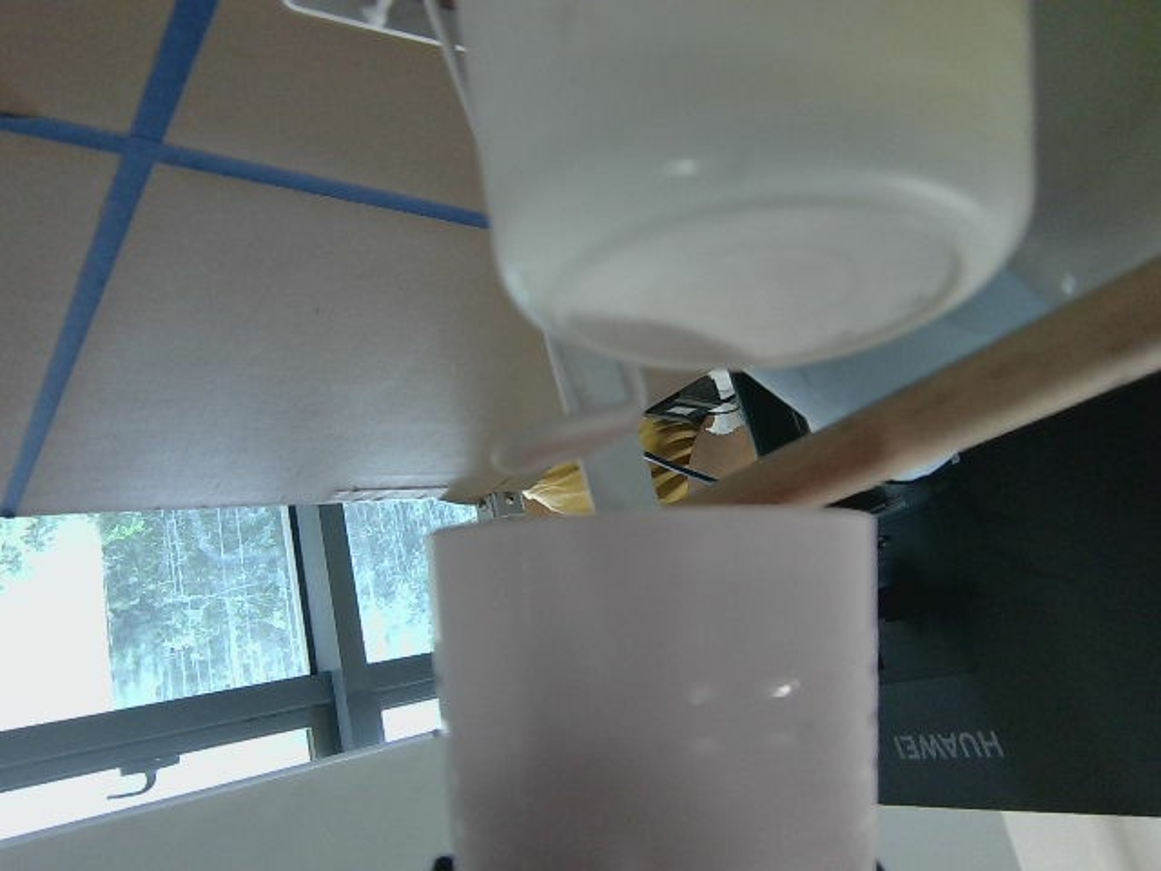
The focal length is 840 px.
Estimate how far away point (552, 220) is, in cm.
8.2
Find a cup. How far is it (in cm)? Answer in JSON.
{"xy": [659, 681], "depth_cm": 9.1}
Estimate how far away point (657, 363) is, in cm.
11.2
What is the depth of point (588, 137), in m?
0.07
